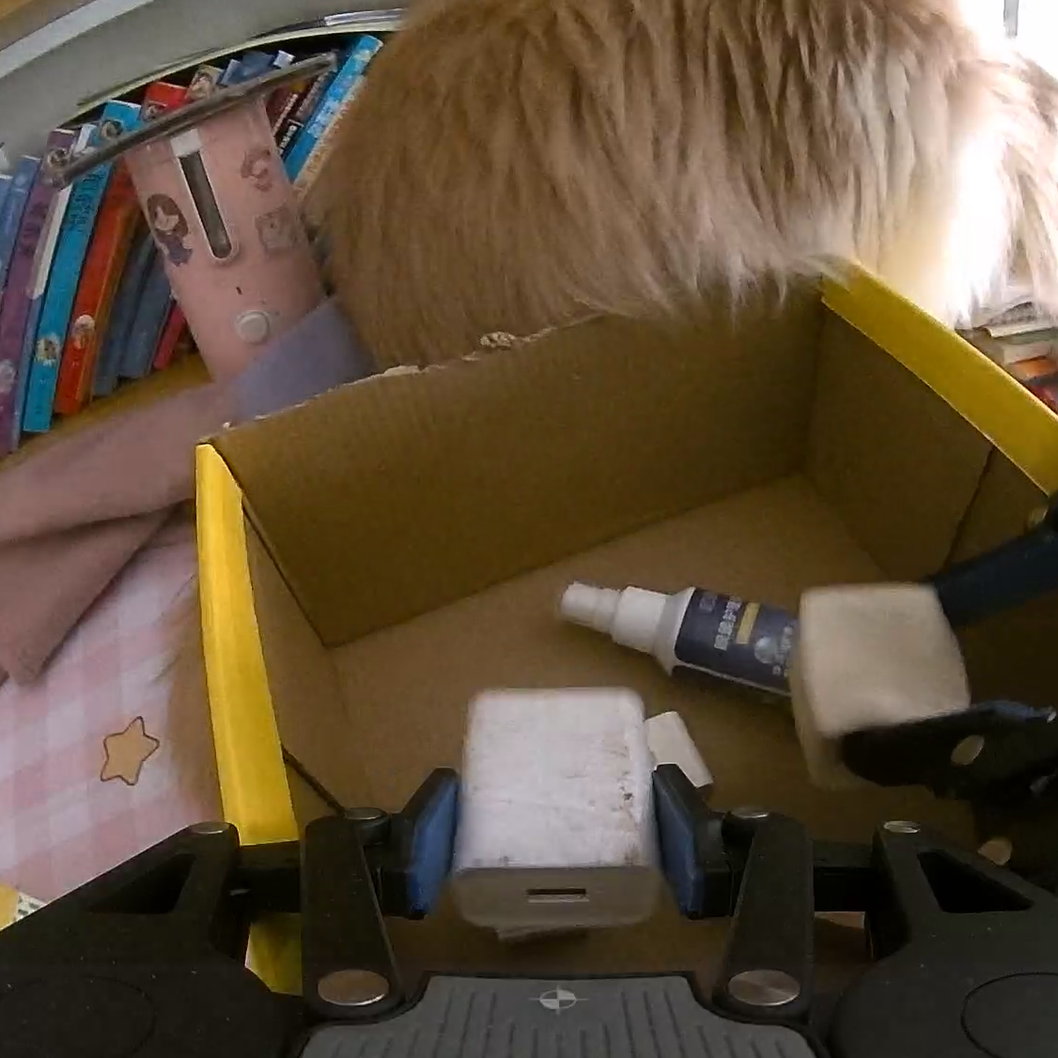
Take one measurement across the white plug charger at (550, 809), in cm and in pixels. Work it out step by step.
Real size ≈ 5.2 cm
Edges: (543, 689), (558, 931)
Size in pixels = sqrt((558 - 543)^2 + (931 - 689)^2) = 242 px
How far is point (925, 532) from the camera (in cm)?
24.5
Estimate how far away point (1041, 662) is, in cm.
19.6
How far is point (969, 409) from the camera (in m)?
0.197
